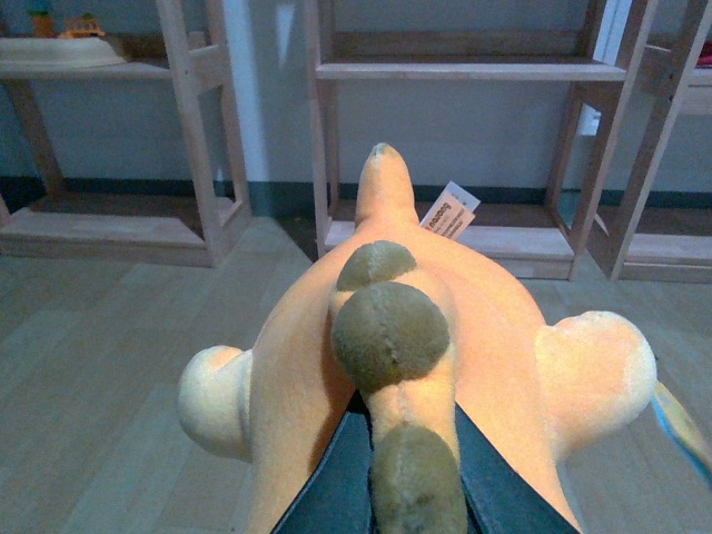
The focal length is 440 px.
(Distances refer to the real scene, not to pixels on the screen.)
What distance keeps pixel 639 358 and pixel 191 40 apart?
1225mm

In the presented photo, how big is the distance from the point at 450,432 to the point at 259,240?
48.40 inches

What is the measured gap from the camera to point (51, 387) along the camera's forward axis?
2.666 ft

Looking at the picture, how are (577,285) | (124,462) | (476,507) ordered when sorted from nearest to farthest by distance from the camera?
(476,507), (124,462), (577,285)

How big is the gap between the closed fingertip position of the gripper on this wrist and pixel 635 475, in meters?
0.75

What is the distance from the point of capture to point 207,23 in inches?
45.11

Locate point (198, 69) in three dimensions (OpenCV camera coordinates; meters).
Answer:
(-0.369, -0.474, 1.029)

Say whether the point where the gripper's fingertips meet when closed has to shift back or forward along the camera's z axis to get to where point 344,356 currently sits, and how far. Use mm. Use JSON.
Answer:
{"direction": "back", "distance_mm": 28}

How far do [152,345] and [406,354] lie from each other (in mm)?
948

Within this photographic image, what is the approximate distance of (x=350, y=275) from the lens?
0.283 ft

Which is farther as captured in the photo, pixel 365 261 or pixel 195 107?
pixel 195 107

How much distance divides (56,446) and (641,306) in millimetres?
1148

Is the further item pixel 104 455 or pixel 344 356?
pixel 104 455

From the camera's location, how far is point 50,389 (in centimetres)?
80.8

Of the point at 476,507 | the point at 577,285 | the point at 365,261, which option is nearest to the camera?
the point at 476,507

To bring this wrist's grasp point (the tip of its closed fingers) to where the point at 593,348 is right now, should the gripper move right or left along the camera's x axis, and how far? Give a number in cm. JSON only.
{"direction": "right", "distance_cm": 8.0}

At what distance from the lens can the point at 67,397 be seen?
791 mm

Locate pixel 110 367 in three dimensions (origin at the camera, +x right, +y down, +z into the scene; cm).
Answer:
(-47.7, 18.6, 85.4)

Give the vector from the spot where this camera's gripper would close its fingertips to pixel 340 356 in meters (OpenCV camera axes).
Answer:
(-0.010, -0.009, -0.027)

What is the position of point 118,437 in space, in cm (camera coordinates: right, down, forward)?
(-39.0, 27.2, 72.0)

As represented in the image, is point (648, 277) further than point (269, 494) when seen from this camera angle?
Yes

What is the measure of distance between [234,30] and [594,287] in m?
1.09

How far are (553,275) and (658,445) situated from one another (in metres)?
0.44

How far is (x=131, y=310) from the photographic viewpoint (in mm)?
1000

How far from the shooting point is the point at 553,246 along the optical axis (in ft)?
3.49

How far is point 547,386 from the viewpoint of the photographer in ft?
0.51

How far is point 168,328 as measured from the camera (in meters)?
0.95
